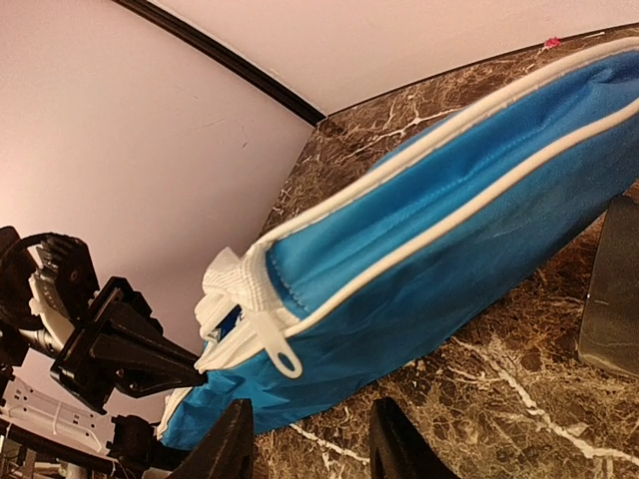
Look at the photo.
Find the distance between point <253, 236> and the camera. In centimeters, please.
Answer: Approx. 76.5 cm.
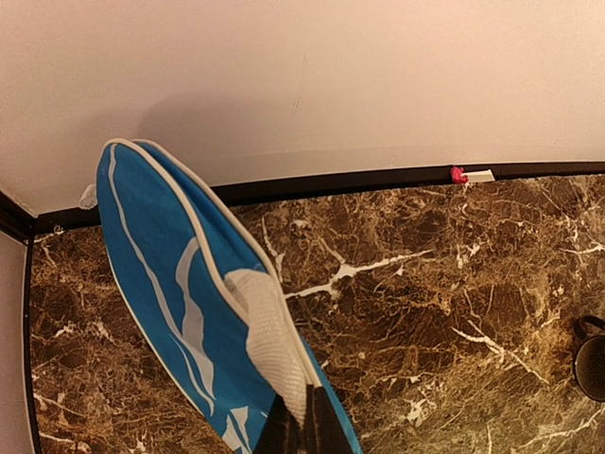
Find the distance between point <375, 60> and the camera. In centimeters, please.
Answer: Approx. 22.6 cm.
